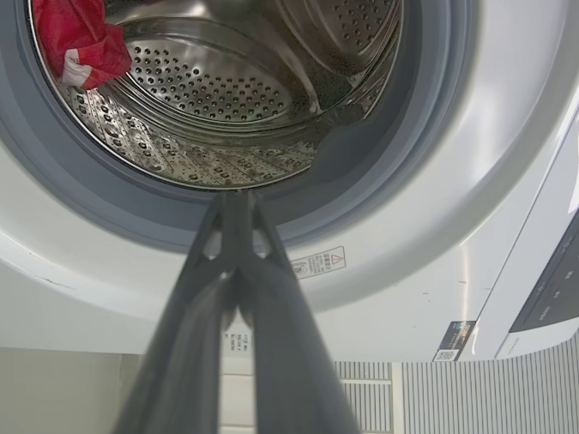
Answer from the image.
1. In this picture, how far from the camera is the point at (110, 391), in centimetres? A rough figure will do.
about 144 centimetres
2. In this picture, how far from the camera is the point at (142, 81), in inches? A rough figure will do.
about 26 inches
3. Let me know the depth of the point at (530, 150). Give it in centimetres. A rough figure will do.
about 32 centimetres
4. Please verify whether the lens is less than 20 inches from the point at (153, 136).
no
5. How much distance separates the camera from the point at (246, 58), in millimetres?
about 670 millimetres
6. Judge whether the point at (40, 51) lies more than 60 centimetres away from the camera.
no
